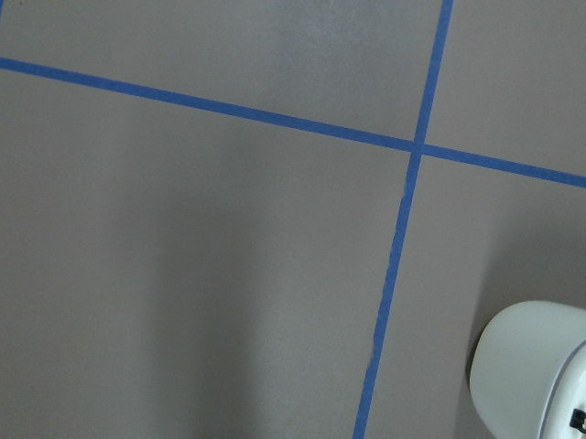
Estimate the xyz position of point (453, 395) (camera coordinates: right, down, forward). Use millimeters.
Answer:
(147, 163, 388)

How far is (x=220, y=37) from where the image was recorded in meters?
0.39

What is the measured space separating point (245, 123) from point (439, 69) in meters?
0.18

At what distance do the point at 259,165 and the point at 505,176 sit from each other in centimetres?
22.6

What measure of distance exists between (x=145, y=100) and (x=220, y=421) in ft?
0.99

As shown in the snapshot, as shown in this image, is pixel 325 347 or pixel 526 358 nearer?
pixel 526 358

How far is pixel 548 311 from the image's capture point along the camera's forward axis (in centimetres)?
33.3

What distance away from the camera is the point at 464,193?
388 mm

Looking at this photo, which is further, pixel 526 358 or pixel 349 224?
pixel 349 224

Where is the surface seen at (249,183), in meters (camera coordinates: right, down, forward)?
(-0.041, -0.032, 0.386)

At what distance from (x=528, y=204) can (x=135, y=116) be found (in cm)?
36.9

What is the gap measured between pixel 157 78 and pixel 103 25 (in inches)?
2.75

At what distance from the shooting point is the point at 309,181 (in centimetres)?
38.7

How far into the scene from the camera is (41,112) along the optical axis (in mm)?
384

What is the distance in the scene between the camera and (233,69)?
1.266 ft

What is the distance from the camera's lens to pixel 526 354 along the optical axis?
307mm

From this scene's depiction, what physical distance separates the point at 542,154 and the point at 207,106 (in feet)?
1.02

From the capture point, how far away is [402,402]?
0.39 metres

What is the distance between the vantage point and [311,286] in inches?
15.22

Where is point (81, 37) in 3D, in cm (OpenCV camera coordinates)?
(-19.4, -16.4, 38.4)
